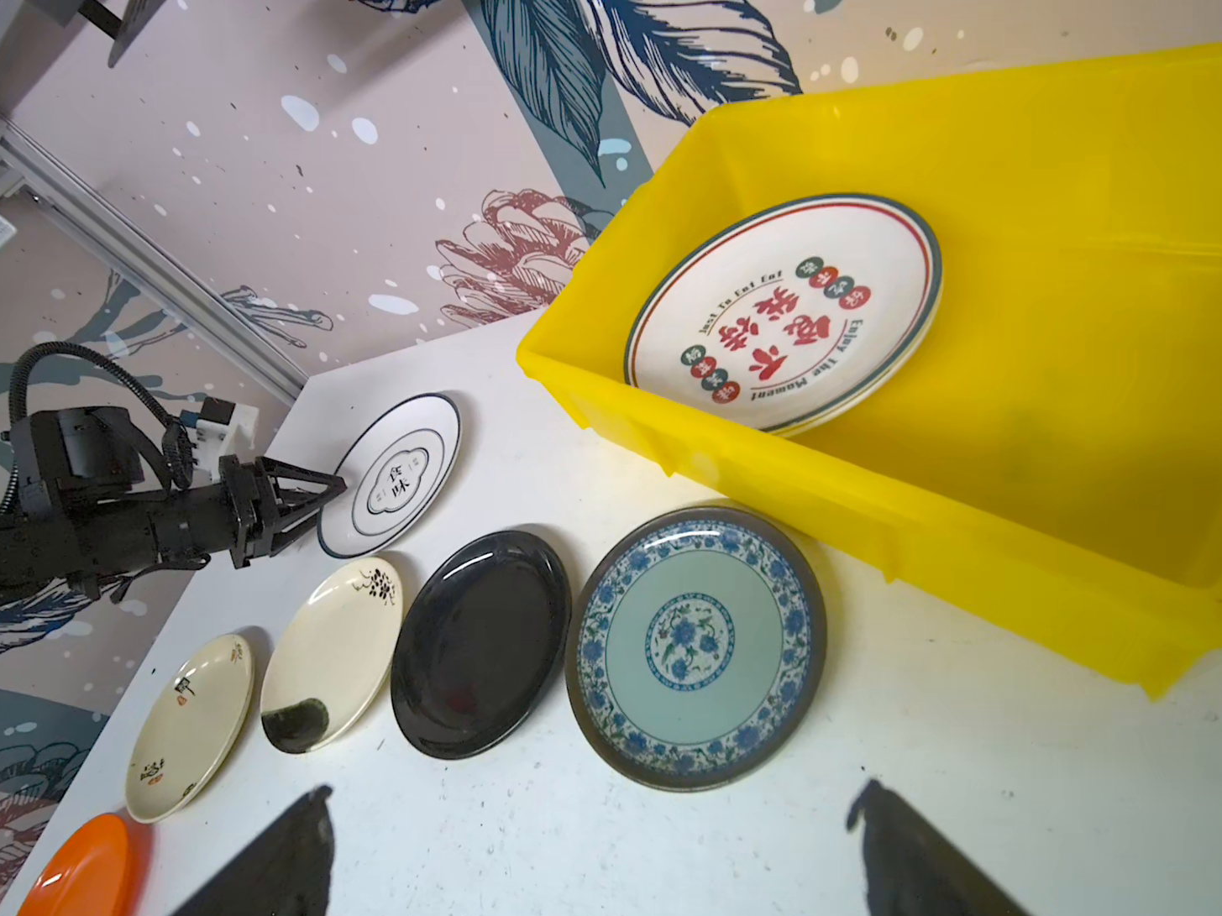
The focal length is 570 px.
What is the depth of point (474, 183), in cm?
53.2
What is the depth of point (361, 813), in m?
0.381
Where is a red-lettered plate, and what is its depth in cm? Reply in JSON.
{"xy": [789, 316], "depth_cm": 37.5}
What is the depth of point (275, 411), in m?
0.847
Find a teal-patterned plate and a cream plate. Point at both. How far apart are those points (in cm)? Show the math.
Teal-patterned plate: at (699, 631), depth ≈ 32.3 cm
Cream plate: at (201, 708), depth ≈ 53.1 cm
Offset in the image plane ≈ 44.6 cm
Depth offset = 53.1 − 32.3 = 20.8 cm
Straight-line distance = √(offset in the image plane² + depth offset²) = √(44.6² + 20.8²) = 49.2 cm
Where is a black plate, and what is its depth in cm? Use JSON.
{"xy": [486, 620], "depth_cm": 40.6}
